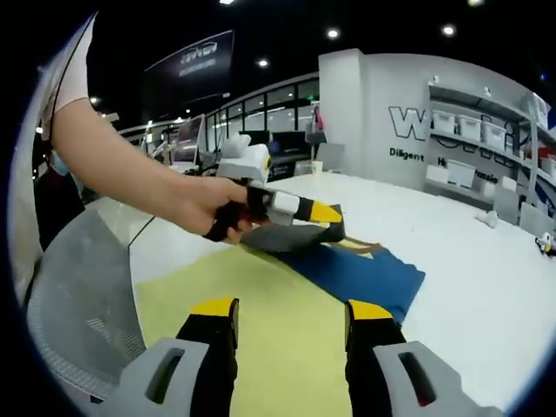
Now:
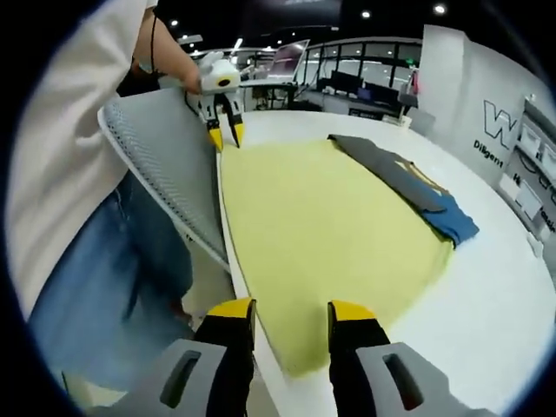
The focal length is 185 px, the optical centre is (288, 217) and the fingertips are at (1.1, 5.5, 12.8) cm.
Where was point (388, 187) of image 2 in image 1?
[318, 287]
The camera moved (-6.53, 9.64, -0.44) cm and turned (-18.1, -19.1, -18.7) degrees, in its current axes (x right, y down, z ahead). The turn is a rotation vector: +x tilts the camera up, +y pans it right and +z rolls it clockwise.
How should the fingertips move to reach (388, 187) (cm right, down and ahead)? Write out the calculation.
Match in image 1: (318, 287)
Lens distortion: too large to triangulate
Depth by eye ≈ 27.8 cm
Right of the camera ≈ 17.1 cm
Down from the camera ≈ -5.2 cm
From the fingertips = (right, down, depth) − fingertips = (17.1, -5.2, 27.8) − (1.1, 5.5, 12.8) = (16.0, -10.7, 15.0) cm
Would closing now pinch that exact spot? no
